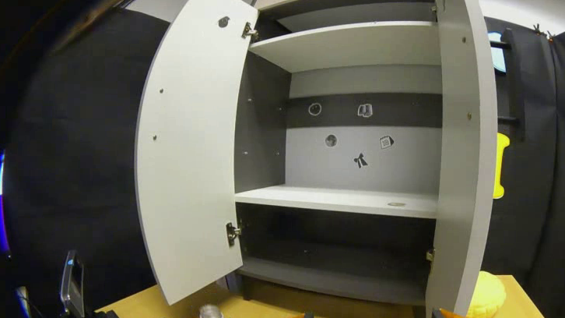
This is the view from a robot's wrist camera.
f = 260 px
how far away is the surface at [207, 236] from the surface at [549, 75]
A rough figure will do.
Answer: 59 inches
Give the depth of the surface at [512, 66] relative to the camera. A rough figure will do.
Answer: 27 inches
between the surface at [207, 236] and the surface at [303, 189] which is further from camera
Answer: the surface at [303, 189]
